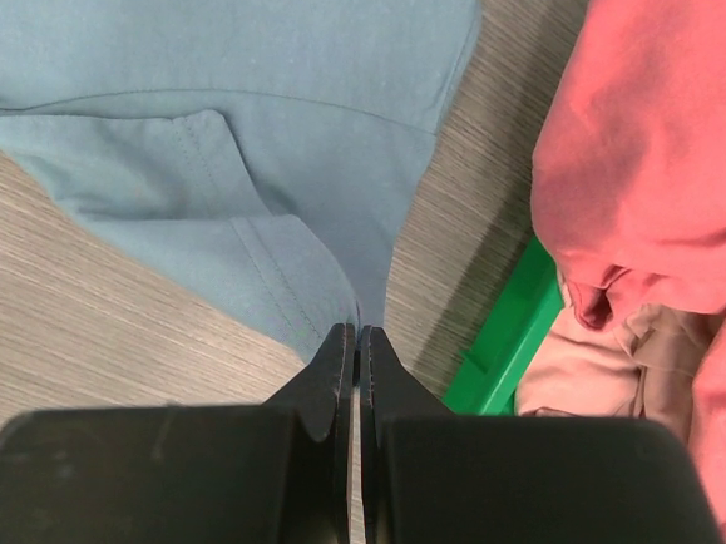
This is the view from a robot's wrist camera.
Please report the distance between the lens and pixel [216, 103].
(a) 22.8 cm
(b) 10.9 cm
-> a
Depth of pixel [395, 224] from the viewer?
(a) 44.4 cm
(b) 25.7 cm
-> b
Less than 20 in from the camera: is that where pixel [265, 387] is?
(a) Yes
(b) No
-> a
